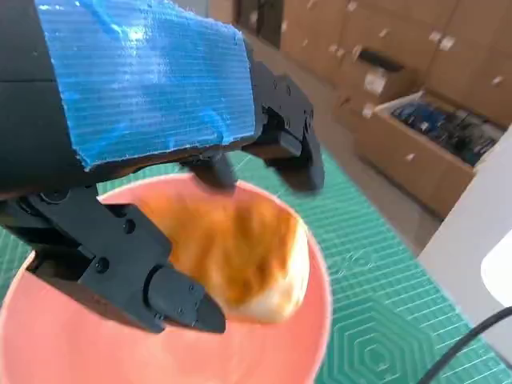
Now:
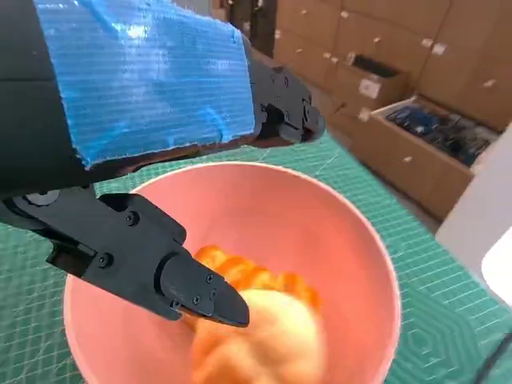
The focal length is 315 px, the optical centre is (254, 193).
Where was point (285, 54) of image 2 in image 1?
[291, 46]
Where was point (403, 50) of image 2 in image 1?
[410, 43]
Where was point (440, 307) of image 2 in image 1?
[402, 322]
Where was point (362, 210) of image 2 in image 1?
[338, 218]
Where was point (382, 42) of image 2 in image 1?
[389, 35]
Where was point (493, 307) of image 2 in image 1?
[457, 323]
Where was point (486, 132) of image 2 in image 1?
[492, 130]
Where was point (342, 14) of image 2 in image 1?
[348, 6]
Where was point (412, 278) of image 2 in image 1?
[379, 291]
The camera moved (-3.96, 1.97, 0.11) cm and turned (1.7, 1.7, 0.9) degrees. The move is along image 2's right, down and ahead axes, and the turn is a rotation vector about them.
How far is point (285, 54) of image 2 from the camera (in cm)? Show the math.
In image 1: (291, 46)
Lens distortion: small
Without the rotation = (291, 46) rotated by (-1.7, -1.7, -0.9) degrees = (279, 57)
Shift in x = 279 - 285 = -6 px, too small to triangulate
Depth by eye: about 217.3 cm
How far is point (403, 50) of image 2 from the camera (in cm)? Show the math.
In image 1: (410, 43)
Lens distortion: small
Without the rotation = (410, 43) rotated by (-1.7, -1.7, -0.9) degrees = (394, 54)
Shift in x = 394 - 403 = -9 px, too small to triangulate
Depth by eye: about 146.0 cm
